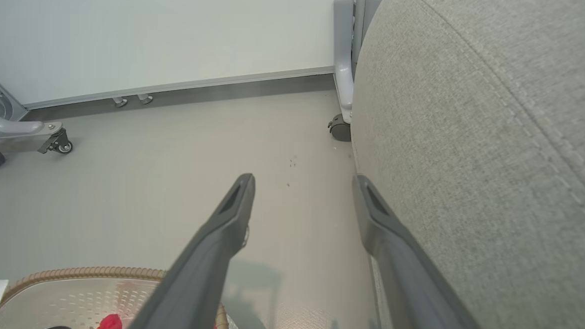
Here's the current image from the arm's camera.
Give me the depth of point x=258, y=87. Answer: roughly 81.2 centimeters
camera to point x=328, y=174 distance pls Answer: roughly 54.6 centimeters
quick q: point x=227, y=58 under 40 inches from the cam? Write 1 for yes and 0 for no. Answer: 1
